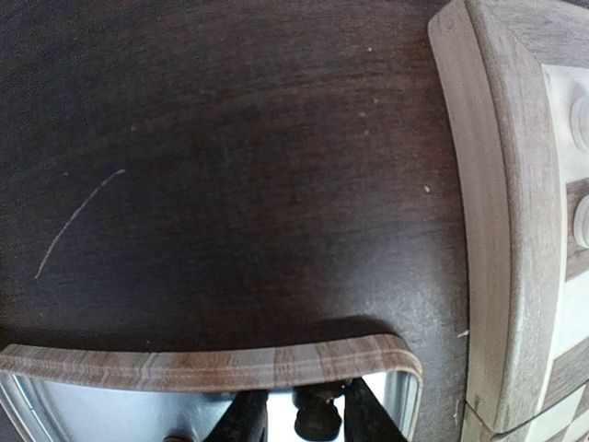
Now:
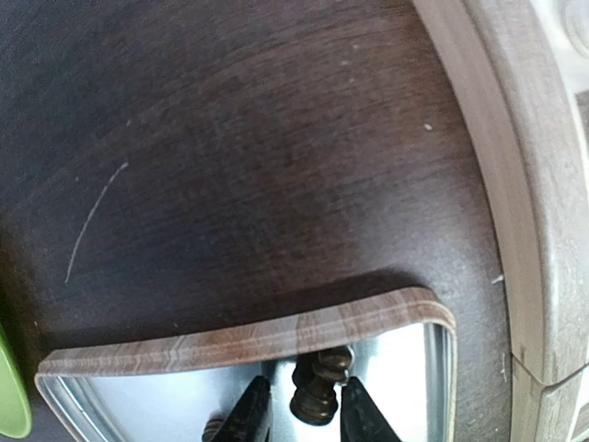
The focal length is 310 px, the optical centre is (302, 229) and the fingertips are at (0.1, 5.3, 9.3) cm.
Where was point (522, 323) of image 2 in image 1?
[480, 375]
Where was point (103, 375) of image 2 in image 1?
[66, 382]
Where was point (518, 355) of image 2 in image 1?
[472, 403]
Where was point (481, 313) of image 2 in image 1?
[444, 362]
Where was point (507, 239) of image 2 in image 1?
[479, 300]
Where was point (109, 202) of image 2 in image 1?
[97, 205]
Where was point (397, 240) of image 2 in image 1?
[379, 290]
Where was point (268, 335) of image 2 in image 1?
[245, 365]
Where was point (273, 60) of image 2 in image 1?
[295, 97]
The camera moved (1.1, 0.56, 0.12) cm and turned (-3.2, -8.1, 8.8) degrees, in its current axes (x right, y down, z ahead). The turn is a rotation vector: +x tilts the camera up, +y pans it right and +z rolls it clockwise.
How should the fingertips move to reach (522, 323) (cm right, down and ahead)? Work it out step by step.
In image 1: (480, 375)
Lens distortion: significant, but it mostly cancels in the depth
Without the rotation = (480, 375) rotated by (3.2, 8.1, -8.8) degrees = (560, 334)
Disparity in x = 560 - 522 = 38 px
Pixels from centre = 560 - 302 = 258 px
Depth = (focal length * move right - pixels from centre * move ahead) / disparity = (310 * 1.1 - 258 * 0.12) / 38 = (341 - 30.96) / 38 = 310.04 / 38 = 8.2 cm
Right of the camera ~ 7.2 cm
Down from the camera ~ 3.1 cm
Offset = (right, down, depth) - fingertips = (7.2, 3.1, 8.2) - (0.1, 5.3, 9.3) = (7.1, -2.2, -1.1) cm
Between the fingers? no
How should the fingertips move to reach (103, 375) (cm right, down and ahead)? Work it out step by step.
In image 1: (66, 382)
Lens distortion: too large to triangulate
Depth ~ 8.4 cm
Right of the camera ~ -6.9 cm
Down from the camera ~ 5.1 cm
Offset = (right, down, depth) - fingertips = (-6.9, 5.1, 8.4) - (0.1, 5.3, 9.3) = (-7.0, -0.2, -0.9) cm
Between the fingers? no
